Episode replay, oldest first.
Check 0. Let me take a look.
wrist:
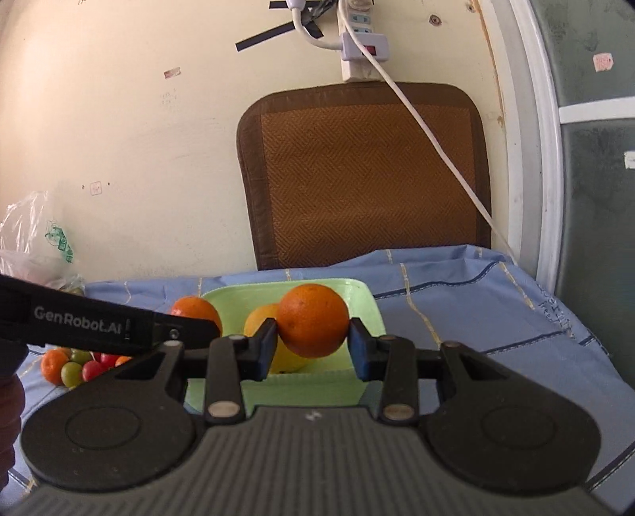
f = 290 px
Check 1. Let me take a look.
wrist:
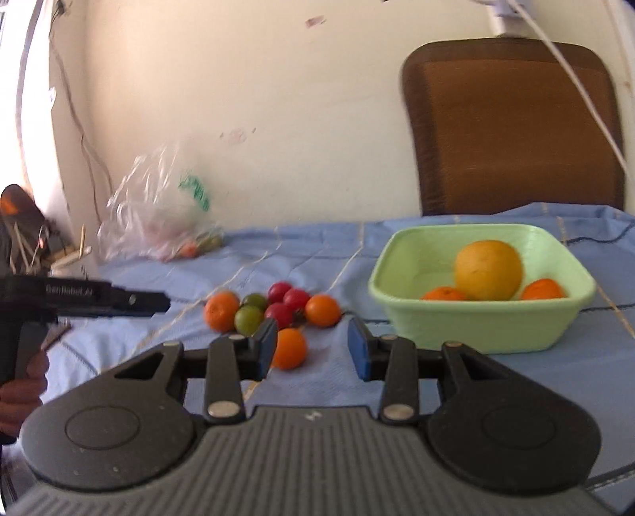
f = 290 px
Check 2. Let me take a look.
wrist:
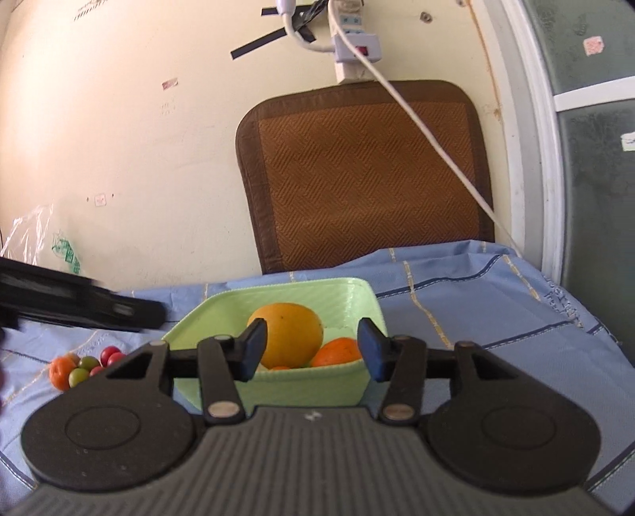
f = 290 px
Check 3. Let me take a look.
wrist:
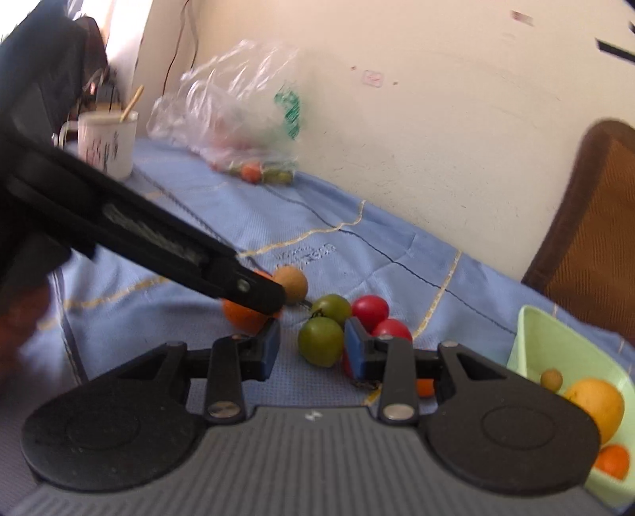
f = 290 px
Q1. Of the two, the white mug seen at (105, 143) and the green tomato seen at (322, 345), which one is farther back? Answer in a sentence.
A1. Comparing how far the white mug seen at (105, 143) and the green tomato seen at (322, 345) are from the camera, the farther is the white mug.

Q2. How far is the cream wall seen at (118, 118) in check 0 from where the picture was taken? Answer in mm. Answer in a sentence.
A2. The z-distance from the camera to the cream wall seen at (118, 118) in check 0 is 417 millimeters.

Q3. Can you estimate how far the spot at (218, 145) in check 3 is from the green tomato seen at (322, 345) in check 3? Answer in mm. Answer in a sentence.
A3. The estimated distance from the spot at (218, 145) in check 3 to the green tomato seen at (322, 345) in check 3 is 382 millimeters.

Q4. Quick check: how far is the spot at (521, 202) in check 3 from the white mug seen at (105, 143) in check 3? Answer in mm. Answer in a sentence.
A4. Going straight from the spot at (521, 202) in check 3 to the white mug seen at (105, 143) in check 3 covers 535 millimeters.

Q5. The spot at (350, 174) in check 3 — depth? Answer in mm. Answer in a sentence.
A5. The range from the camera to the spot at (350, 174) in check 3 is 460 millimeters.

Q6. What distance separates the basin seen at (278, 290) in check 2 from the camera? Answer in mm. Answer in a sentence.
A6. The basin seen at (278, 290) in check 2 lies at roughly 323 millimeters from the camera.

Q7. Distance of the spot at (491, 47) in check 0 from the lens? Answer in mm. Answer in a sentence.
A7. From the look of it, the spot at (491, 47) in check 0 is 348 millimeters from the camera.

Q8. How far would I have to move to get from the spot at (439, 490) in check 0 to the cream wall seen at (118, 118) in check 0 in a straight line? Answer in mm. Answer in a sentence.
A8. The estimated distance from the cream wall seen at (118, 118) in check 0 to the spot at (439, 490) in check 0 is 605 millimeters.

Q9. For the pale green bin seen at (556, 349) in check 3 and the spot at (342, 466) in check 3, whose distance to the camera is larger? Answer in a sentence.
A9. Comparing the spot at (342, 466) in check 3 and the pale green bin seen at (556, 349) in check 3, the more distant object is the pale green bin seen at (556, 349) in check 3.

